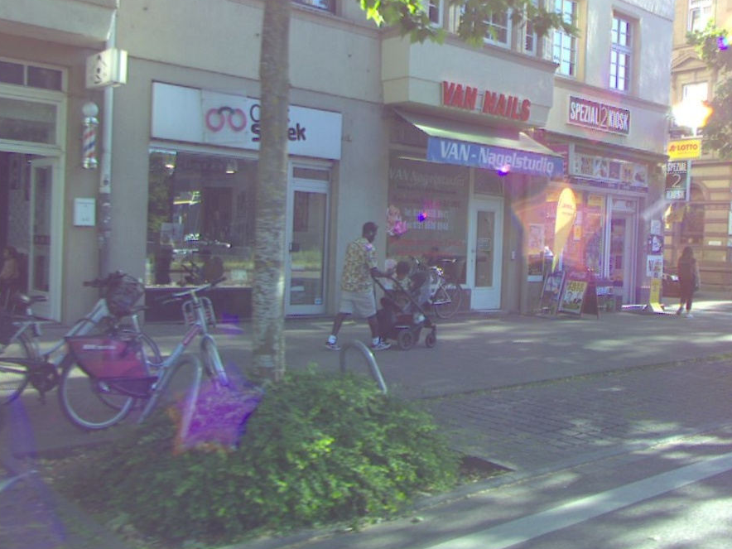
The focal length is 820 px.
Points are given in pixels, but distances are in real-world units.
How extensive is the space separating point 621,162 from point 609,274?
253cm

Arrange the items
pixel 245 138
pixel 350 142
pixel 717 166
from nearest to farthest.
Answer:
pixel 245 138, pixel 350 142, pixel 717 166

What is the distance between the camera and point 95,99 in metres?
10.9

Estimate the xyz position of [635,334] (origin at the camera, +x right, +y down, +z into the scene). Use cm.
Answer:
(460, 97, 1431)

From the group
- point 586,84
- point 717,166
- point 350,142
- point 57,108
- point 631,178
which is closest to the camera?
point 57,108

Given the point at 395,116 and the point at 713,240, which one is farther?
the point at 713,240

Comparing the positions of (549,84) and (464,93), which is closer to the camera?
(464,93)

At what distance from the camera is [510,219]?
55.8 ft

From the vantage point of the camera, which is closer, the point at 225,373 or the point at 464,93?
the point at 225,373

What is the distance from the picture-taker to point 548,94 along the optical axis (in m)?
16.4

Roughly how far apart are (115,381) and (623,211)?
56.0ft

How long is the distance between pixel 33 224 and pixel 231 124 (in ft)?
10.4

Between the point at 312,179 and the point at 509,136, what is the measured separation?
424cm

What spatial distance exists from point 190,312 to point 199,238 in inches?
425

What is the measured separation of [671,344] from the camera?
1312 cm

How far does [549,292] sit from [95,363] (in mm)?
12995

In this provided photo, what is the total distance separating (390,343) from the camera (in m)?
11.1

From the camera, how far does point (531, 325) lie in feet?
48.2

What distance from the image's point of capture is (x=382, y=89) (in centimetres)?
1428

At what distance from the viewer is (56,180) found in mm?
10862

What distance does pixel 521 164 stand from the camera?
1522 centimetres

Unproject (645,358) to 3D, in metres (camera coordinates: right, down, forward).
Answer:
(3.82, 1.09, 11.47)

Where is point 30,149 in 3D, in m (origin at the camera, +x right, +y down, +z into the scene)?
(-4.37, -1.57, 10.49)
